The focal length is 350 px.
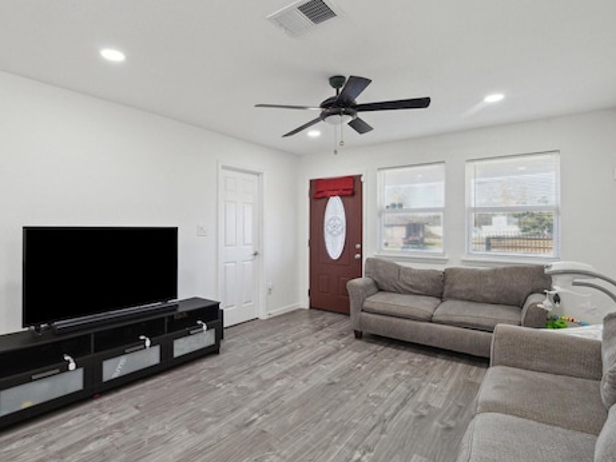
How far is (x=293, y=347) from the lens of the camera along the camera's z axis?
12.7ft

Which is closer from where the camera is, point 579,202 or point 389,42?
point 389,42

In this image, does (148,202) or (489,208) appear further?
(489,208)

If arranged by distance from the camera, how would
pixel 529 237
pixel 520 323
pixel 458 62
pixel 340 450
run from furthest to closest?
1. pixel 529 237
2. pixel 520 323
3. pixel 458 62
4. pixel 340 450

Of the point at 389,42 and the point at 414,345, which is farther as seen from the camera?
the point at 414,345

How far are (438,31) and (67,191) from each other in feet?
10.5

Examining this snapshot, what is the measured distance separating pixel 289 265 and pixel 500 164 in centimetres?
322

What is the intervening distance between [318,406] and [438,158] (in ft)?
11.6

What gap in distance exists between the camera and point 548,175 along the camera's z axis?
4221 mm

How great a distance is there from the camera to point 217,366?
10.8 ft

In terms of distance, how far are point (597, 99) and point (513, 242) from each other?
164 cm

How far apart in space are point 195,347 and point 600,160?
462 cm

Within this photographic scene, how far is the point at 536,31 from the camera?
235 centimetres

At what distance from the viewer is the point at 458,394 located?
2.89 m

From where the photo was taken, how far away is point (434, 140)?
478 centimetres

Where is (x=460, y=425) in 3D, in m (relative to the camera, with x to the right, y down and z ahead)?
(1.02, 1.32, 2.44)

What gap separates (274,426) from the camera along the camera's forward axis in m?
2.34

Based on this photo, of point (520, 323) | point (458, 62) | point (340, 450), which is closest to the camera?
point (340, 450)

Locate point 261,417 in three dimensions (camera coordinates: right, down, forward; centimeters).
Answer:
(-34, 133, 244)

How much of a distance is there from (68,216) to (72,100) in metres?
1.06

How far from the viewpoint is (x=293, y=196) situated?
5764 millimetres

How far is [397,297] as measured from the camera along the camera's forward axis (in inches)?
171

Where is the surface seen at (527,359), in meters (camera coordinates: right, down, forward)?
(1.30, 0.78, 2.19)
